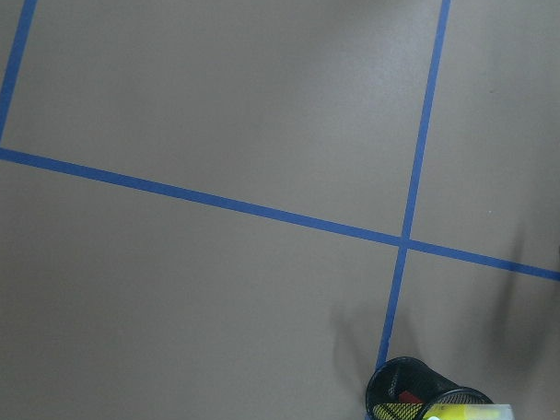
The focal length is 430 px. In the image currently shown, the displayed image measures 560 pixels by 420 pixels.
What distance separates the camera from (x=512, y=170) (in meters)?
0.482

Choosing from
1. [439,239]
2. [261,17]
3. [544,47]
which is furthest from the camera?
[544,47]

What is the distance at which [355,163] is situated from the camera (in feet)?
1.453

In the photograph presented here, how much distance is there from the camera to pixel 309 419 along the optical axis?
42.7 cm

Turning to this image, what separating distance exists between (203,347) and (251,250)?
10.3cm

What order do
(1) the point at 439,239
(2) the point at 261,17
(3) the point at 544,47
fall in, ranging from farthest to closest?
(3) the point at 544,47, (1) the point at 439,239, (2) the point at 261,17

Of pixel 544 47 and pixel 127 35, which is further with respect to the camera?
pixel 544 47

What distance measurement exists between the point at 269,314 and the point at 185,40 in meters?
0.277

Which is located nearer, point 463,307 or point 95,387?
point 95,387

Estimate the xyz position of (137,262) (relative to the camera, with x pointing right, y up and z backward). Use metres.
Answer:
(-0.132, -0.049, -0.396)

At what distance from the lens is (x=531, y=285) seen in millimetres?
484

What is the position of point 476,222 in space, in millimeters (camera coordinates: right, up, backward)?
(217, -14, -471)

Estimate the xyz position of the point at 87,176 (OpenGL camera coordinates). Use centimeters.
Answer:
(-17.5, 3.1, -38.9)

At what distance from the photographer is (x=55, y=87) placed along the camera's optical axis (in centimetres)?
38.5

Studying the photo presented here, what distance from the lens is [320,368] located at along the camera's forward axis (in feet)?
1.412

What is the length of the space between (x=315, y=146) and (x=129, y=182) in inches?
7.23

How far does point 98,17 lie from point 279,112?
0.188m

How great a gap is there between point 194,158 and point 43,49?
164 millimetres

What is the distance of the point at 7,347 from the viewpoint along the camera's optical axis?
0.372 meters

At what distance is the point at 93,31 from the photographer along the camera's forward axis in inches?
15.44

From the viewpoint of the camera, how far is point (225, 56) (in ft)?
1.369

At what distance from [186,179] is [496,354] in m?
0.386

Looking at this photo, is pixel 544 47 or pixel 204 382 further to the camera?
pixel 544 47
